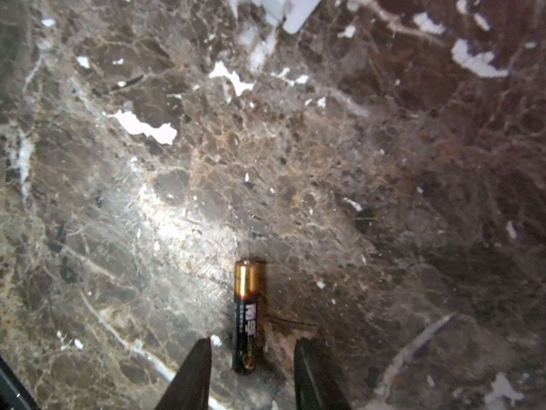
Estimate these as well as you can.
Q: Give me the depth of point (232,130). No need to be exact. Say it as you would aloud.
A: eleven centimetres
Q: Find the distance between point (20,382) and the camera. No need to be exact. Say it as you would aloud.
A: eleven centimetres
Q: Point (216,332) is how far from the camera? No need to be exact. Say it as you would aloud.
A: eleven centimetres
